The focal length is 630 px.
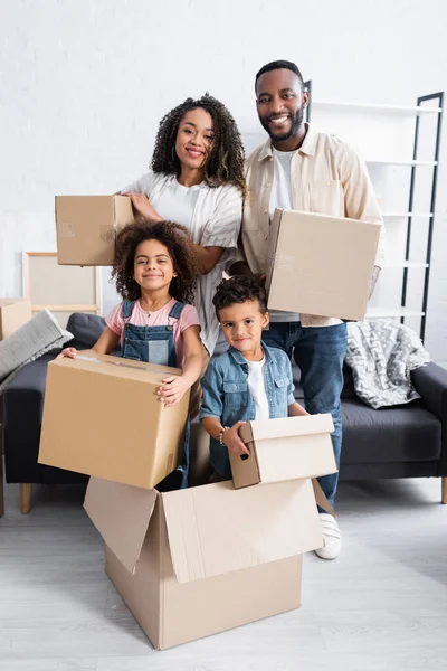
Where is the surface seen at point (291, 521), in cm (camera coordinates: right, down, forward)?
(17, 46, 156)

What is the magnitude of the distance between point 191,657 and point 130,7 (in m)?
3.41

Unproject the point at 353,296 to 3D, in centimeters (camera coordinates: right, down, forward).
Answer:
(33, -10, 159)

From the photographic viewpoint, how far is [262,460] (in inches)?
55.3

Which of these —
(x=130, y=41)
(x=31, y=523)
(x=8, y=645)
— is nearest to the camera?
(x=8, y=645)

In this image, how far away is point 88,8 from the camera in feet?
11.7

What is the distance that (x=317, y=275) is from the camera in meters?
1.58

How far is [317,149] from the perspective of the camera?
180cm

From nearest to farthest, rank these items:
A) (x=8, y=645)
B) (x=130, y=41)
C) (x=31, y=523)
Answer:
1. (x=8, y=645)
2. (x=31, y=523)
3. (x=130, y=41)

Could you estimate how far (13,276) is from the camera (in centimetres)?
374

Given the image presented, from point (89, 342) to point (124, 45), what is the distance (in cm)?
196

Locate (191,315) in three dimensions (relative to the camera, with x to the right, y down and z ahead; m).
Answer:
(-0.08, -0.05, 1.67)

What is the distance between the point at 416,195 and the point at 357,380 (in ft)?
7.00

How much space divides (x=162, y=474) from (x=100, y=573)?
0.57 meters

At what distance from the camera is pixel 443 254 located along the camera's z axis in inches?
166

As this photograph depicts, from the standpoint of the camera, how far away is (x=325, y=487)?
78.5 inches

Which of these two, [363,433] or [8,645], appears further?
[363,433]

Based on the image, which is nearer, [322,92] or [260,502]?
[260,502]

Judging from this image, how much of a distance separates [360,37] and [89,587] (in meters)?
3.51

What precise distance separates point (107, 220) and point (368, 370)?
4.40ft

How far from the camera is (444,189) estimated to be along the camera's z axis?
13.6 ft

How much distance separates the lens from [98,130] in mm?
3707
